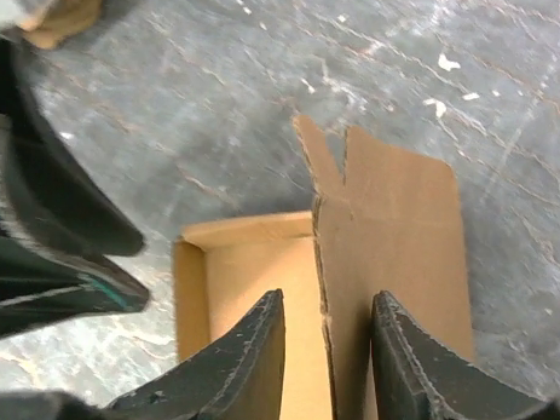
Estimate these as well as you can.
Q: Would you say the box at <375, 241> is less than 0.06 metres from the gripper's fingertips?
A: yes
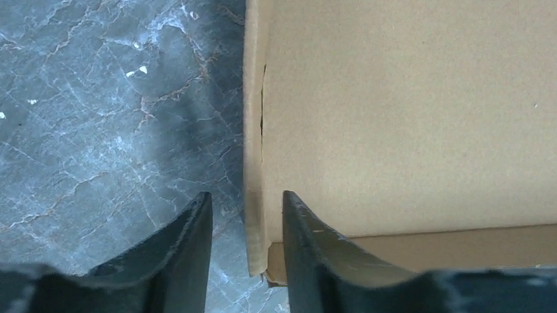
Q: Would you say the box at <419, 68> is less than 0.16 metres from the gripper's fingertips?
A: yes
